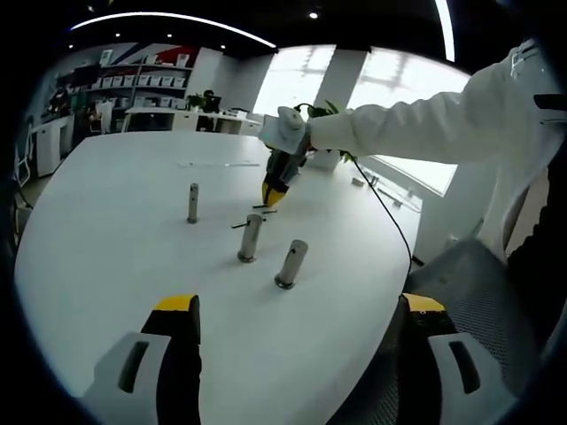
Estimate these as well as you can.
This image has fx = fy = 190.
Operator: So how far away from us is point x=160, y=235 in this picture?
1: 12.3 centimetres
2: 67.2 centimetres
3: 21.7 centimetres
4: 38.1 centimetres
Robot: 3
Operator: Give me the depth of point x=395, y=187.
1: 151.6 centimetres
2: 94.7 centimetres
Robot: 1
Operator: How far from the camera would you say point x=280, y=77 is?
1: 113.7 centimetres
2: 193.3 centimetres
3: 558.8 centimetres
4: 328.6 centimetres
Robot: 4
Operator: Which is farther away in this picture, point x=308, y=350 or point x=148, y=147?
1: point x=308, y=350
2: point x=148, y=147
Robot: 2
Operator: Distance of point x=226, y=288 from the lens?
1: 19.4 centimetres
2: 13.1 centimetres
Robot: 1
